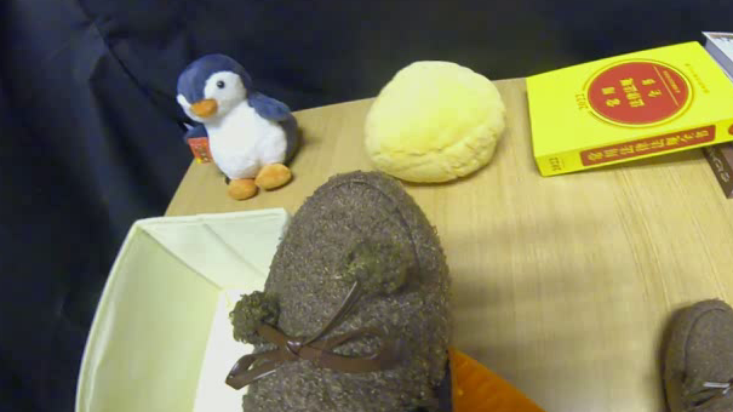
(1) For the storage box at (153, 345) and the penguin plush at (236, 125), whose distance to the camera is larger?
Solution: the penguin plush
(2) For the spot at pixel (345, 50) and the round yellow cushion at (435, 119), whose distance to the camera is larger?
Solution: the spot at pixel (345, 50)
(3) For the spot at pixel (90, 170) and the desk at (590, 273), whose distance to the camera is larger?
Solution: the spot at pixel (90, 170)
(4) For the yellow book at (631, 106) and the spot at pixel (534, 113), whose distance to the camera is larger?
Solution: the spot at pixel (534, 113)
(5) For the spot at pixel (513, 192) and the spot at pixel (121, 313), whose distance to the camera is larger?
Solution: the spot at pixel (513, 192)
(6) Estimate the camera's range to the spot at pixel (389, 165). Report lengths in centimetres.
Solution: 44.4 cm
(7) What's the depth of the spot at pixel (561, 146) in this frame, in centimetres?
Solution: 39.7 cm
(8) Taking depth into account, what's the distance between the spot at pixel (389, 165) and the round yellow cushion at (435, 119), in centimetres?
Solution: 8.0 cm
